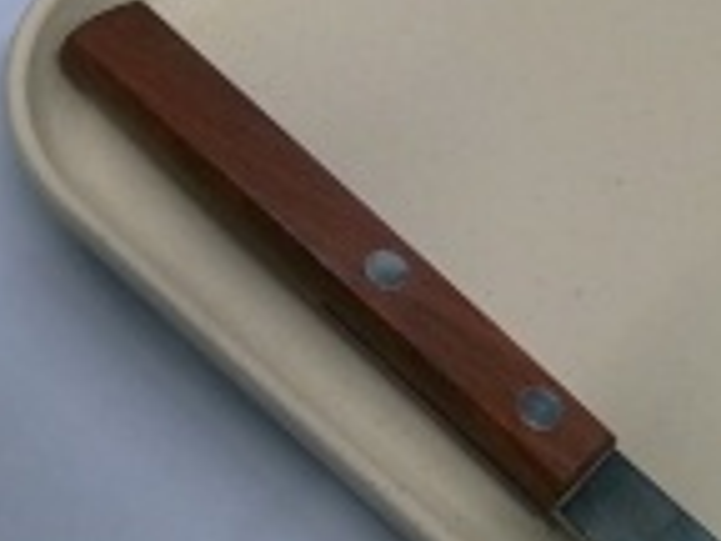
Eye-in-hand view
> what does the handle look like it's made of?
it looks like it's made of wood.
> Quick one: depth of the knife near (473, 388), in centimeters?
Its depth is about 14.1 cm.
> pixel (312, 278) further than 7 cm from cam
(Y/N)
Y
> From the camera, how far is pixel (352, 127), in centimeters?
Around 17.4 cm.
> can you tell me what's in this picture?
a close-up of a brown-handled utensil with two metal rivets and part of a metal blade, lying on a cream tray or plate with a raised rim.
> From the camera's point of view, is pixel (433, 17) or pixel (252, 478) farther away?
Looks like pixel (433, 17).
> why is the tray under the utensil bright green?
it isn't green, it's a cream or beige colour.
